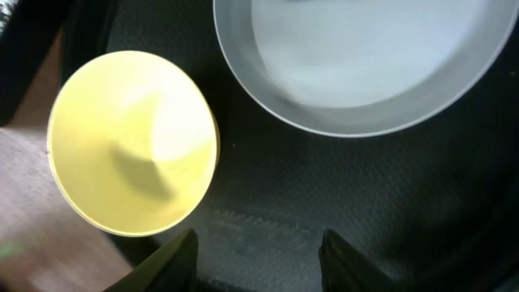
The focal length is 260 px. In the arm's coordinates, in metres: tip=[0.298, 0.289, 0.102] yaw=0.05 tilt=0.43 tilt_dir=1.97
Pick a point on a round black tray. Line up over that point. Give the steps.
Round black tray: at (411, 190)
Spot straight below the gripper: (279, 187)
Offset right in the picture ≈ 0.093 m
Offset up in the picture ≈ 0.001 m
Picture right, in the arm's axes = (cos(yaw), sin(yaw)) = (cos(0.05), sin(0.05)) = (0.999, 0.050)
Picture up, in the arm's axes = (-sin(yaw), cos(yaw)) = (-0.050, 0.999)
Move = offset right * picture right + offset up * picture up = 0.093 * (0.999, 0.050) + 0.001 * (-0.050, 0.999) = (0.093, 0.006) m
New position = tip + move = (0.298, 0.289) + (0.093, 0.006) = (0.391, 0.295) m
Length of the move = sqrt(0.093^2 + 0.006^2) = 0.093 m
Lined up before the move (within 0.02 m)? 0.093 >= 0.02, so no
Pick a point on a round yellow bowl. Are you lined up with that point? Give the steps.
Round yellow bowl: at (132, 138)
Spot straight below the gripper: (279, 187)
Offset right in the picture ≈ -0.120 m
Offset up in the picture ≈ 0.038 m
Picture right, in the arm's axes = (cos(yaw), sin(yaw)) = (cos(0.05), sin(0.05)) = (0.999, 0.050)
Picture up, in the arm's axes = (-sin(yaw), cos(yaw)) = (-0.050, 0.999)
Move = offset right * picture right + offset up * picture up = -0.120 * (0.999, 0.050) + 0.038 * (-0.050, 0.999) = (-0.122, 0.032) m
New position = tip + move = (0.298, 0.289) + (-0.122, 0.032) = (0.176, 0.321) m
Length of the move = sqrt((-0.122)^2 + 0.032^2) = 0.126 m
Lined up (within 0.02 m)? 0.126 >= 0.02, so no
